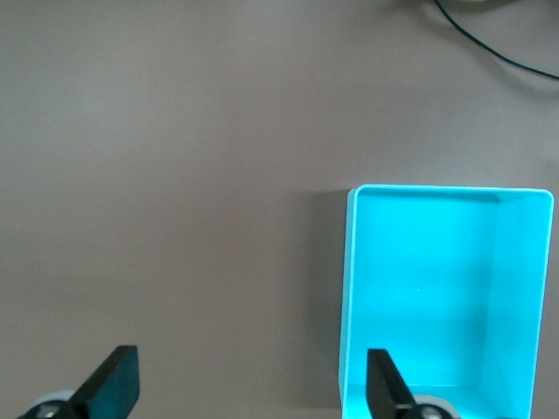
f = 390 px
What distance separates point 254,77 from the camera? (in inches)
21.4 inches.
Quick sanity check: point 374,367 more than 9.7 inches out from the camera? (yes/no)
No.
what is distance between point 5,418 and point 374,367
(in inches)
27.7 inches.
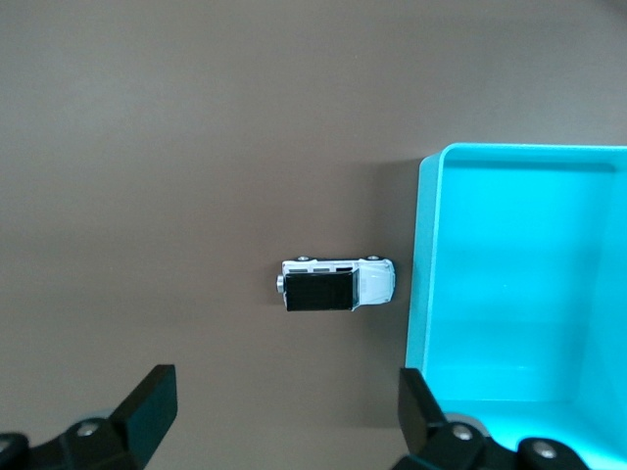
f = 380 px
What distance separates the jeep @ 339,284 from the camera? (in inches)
15.7 inches.
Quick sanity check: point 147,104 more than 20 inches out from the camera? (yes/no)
No.
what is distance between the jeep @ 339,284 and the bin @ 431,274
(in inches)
3.8 inches.
